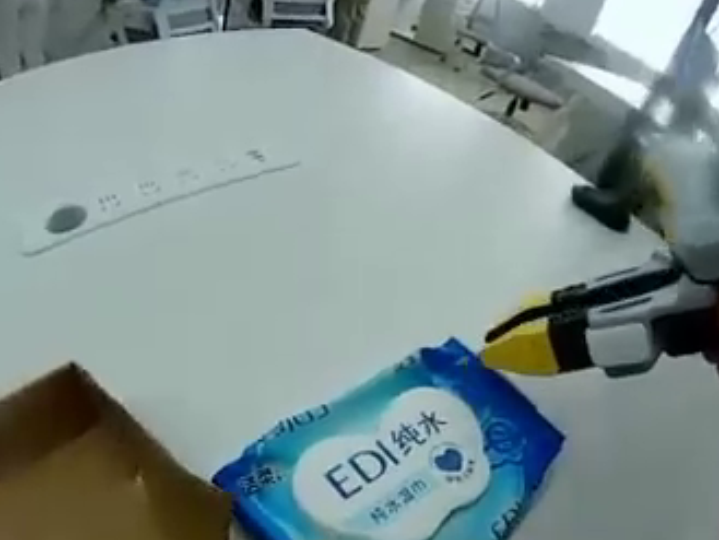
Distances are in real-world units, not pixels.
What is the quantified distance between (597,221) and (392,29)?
13.621 ft

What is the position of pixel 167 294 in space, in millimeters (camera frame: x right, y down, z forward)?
(-143, 14, 321)

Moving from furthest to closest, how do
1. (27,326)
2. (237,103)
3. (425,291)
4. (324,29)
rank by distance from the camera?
(324,29)
(237,103)
(425,291)
(27,326)

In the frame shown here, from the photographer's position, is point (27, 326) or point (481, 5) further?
point (481, 5)

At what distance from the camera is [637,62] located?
10.255 feet

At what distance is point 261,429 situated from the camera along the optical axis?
0.256 meters

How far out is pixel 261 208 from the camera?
421 millimetres

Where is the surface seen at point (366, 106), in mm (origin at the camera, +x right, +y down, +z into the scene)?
(8, -253, 678)

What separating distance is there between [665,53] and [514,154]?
3.737m

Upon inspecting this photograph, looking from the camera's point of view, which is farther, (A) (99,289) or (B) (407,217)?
(B) (407,217)

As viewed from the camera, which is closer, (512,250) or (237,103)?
(512,250)

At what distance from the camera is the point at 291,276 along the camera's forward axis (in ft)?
1.183

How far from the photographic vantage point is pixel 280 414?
10.52 inches

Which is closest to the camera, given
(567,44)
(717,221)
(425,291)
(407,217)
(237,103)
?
(717,221)

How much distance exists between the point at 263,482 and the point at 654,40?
4.393 meters

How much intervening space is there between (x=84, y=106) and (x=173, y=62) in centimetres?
22.0

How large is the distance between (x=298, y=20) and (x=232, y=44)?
6.921 feet

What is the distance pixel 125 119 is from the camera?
1.714 feet

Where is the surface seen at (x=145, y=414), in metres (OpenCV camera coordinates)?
(-0.130, 0.082, 0.246)

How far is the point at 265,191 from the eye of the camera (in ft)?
1.460

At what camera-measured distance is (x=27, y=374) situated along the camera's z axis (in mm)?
243

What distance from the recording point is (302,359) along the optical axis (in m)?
0.302

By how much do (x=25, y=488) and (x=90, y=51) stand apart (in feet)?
9.328
